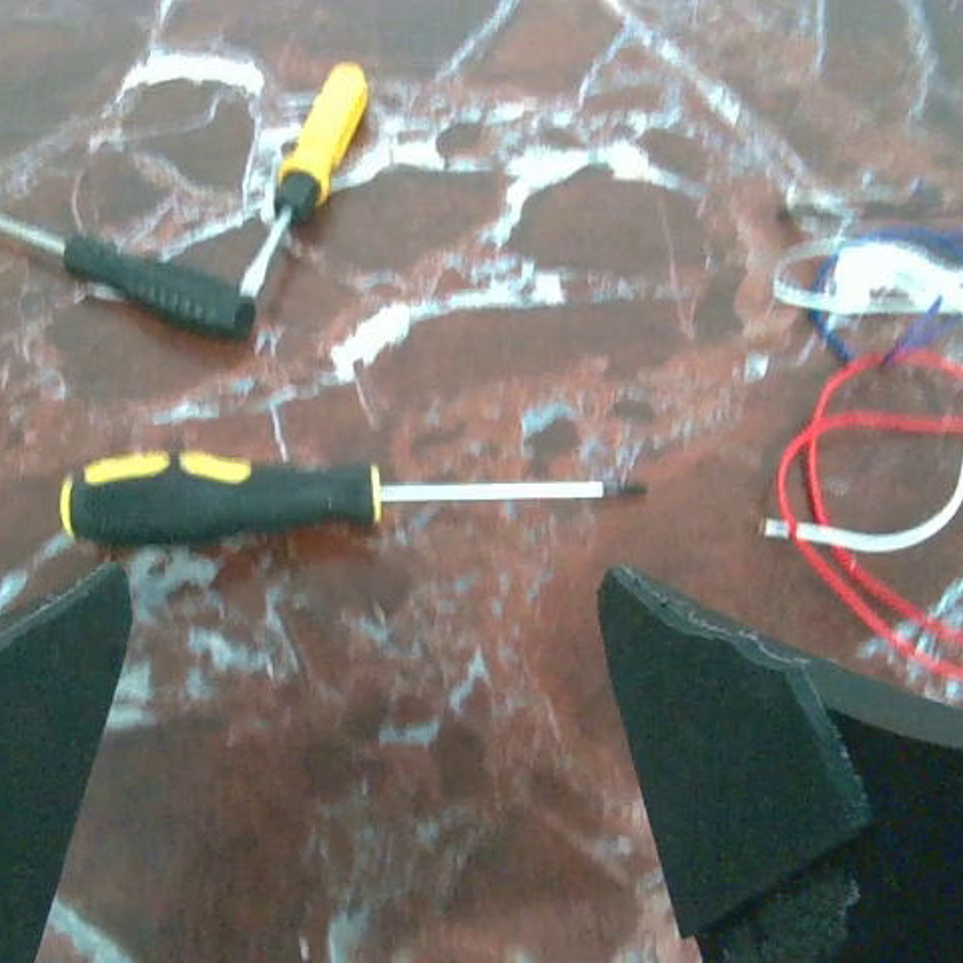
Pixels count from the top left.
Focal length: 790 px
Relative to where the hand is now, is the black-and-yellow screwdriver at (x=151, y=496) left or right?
Looks like left.

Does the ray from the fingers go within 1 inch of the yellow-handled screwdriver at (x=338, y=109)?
Yep.

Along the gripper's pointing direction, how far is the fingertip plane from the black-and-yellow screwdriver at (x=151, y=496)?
It's 4.5 centimeters.

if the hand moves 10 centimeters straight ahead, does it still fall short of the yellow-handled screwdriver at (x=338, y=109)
Yep.

